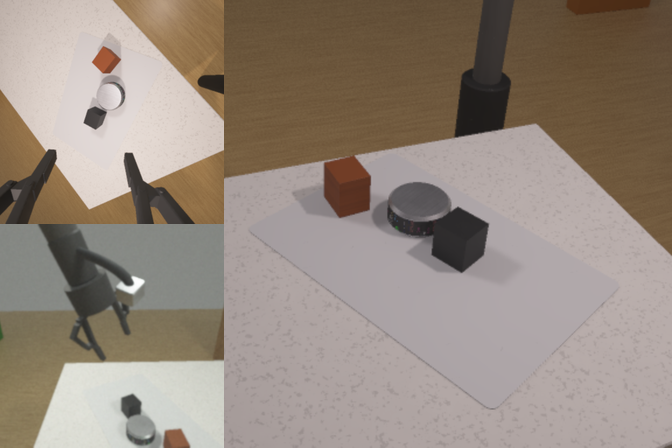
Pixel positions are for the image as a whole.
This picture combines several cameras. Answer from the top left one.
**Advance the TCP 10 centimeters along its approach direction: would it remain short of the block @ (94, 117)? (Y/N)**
Y

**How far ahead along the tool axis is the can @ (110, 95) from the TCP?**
28.0 centimeters

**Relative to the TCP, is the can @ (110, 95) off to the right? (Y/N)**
Y

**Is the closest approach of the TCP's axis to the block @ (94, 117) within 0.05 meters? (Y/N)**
N

